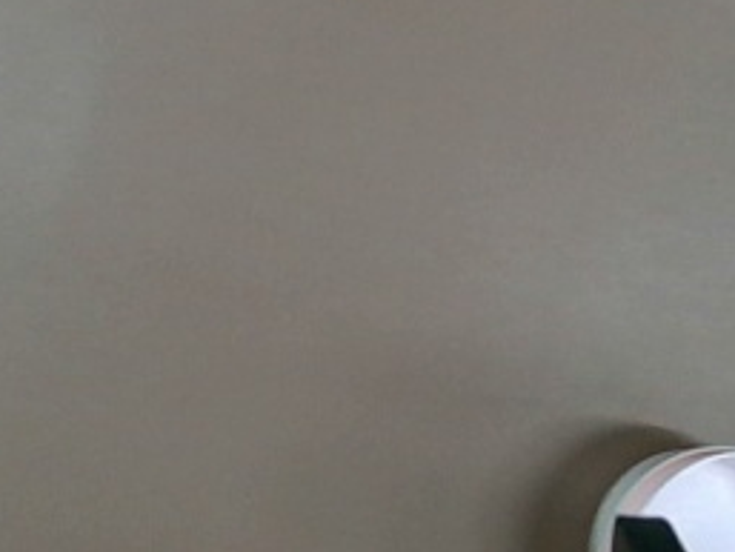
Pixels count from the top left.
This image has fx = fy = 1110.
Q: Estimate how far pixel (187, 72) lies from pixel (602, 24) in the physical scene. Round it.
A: Roughly 0.22 m
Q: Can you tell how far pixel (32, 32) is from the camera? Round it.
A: Roughly 0.53 m
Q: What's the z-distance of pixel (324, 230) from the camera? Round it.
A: Roughly 0.56 m
